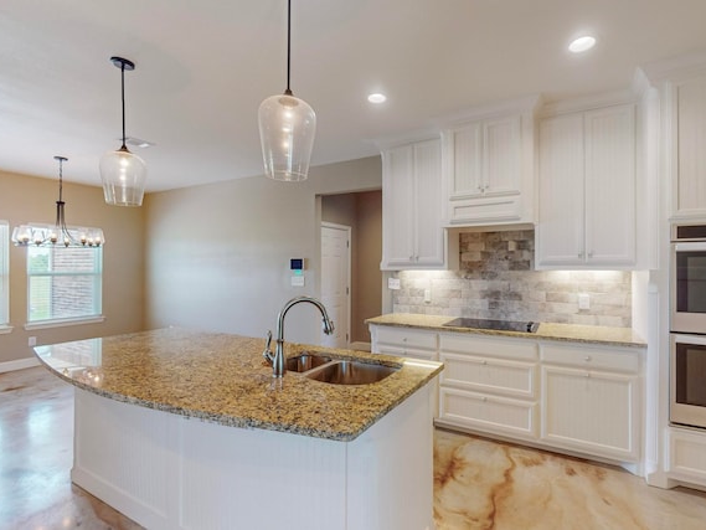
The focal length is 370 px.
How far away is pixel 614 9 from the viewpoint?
1.76 m

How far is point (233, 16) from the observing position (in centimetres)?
184

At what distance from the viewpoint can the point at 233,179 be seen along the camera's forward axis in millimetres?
5413

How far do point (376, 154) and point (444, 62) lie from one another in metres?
1.88

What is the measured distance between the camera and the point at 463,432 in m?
3.06

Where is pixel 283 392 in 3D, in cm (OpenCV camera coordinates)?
(-29, 53, 152)

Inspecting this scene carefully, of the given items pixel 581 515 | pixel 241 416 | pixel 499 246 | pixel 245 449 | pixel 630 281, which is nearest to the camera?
pixel 241 416

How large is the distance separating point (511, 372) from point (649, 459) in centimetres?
94

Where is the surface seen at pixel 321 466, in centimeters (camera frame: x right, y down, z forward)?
(-12, 76, 139)

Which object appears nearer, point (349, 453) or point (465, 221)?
point (349, 453)

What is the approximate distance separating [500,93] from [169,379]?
109 inches

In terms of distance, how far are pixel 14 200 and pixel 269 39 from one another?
16.8 ft

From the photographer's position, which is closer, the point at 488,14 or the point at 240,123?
the point at 488,14

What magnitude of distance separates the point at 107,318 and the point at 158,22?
5.50 m

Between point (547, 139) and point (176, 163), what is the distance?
4091 mm

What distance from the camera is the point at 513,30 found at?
1927 millimetres

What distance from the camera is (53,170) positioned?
4881 millimetres

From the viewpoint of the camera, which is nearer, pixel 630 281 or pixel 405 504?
pixel 405 504

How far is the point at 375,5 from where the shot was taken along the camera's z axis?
1.75m

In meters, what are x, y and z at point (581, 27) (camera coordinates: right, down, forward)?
(1.20, -1.25, 1.90)

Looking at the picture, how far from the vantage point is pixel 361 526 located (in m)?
1.34

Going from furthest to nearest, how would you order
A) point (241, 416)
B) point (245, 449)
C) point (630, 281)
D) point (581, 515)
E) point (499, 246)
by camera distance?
point (499, 246), point (630, 281), point (581, 515), point (245, 449), point (241, 416)

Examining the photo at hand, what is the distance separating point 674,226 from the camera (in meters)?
2.24
